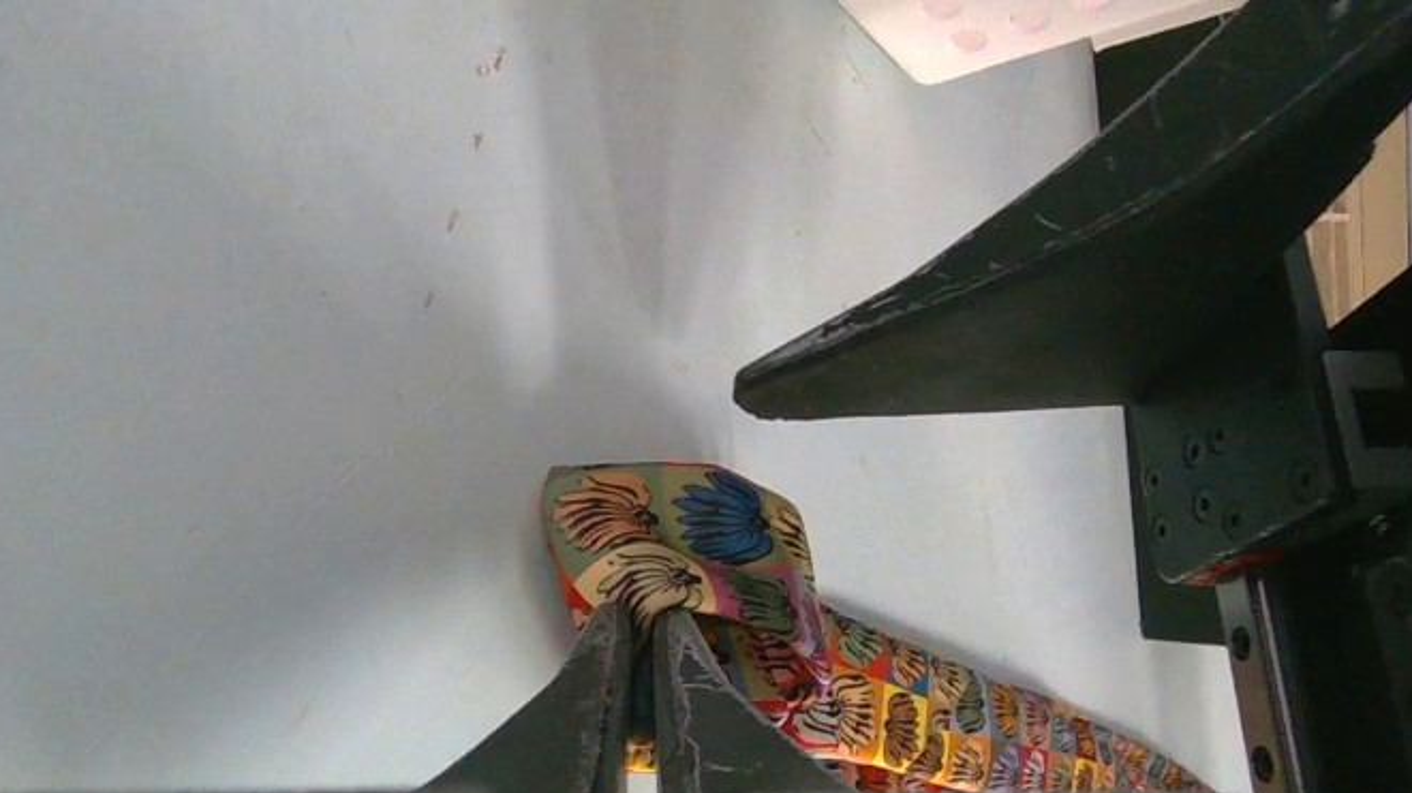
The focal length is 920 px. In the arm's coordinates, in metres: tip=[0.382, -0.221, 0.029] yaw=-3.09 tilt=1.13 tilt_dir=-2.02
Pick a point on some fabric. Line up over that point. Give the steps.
Fabric: at (672, 535)
Where the gripper would land: (553, 617)
Error right in the image ≈ 0.010 m
Error up in the image ≈ 0.015 m
Image right, in the arm's axes = (cos(yaw), sin(yaw)) = (cos(-3.09), sin(-3.09)) = (-0.999, -0.052)
Image up, in the arm's axes = (-sin(yaw), cos(yaw)) = (0.052, -0.999)
Move = error right × image right + error up × image up = 0.010 × (-0.999, -0.052) + 0.015 × (0.052, -0.999) = (-0.009, -0.016) m
Goal = tip + move = (0.382, -0.221) + (-0.009, -0.016) = (0.373, -0.237) m
Distance to move = √((-0.009)² + (-0.016)²) = 0.018 m
Already lined up (within 0.02 m)? 0.018 < 0.02, so yes
